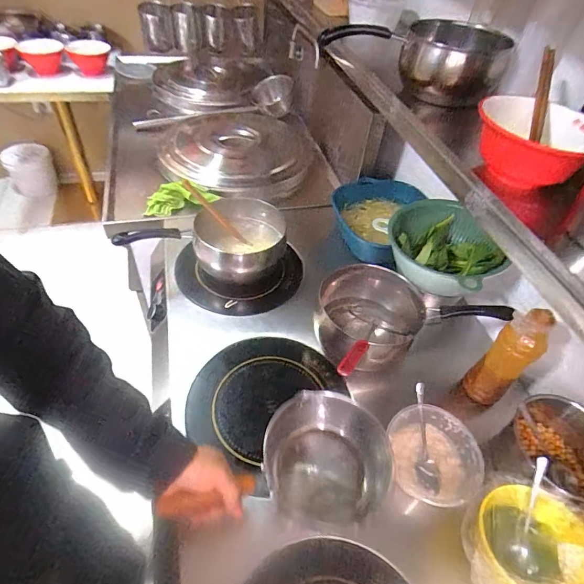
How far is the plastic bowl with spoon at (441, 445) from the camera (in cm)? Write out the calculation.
Edges: (393, 417), (473, 497)
Real span across the line of sight ≈ 17.9 cm
Span in pixels = √((473 − 393)² + (497 − 417)²) = 113 px
Focal length ≈ 390 px
Depth = focal length × real span ÷ span in pixels = 390 × 17.9 ÷ 113 = 61.8 cm
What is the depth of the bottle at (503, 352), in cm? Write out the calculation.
Edges: (551, 312), (467, 397)
Real span across the line of sight ≈ 20.1 cm
Span in pixels = √((551 − 467)² + (397 − 312)²) = 120 px
Depth = focal length × real span ÷ span in pixels = 390 × 20.1 ÷ 120 = 65.3 cm
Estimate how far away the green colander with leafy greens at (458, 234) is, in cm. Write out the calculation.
Edges: (394, 261), (510, 261)
Real span across the line of sight ≈ 23.3 cm
Span in pixels = 510 − 394 = 116 px
Depth = focal length × real span ÷ span in pixels = 390 × 23.3 ÷ 116 = 78.3 cm
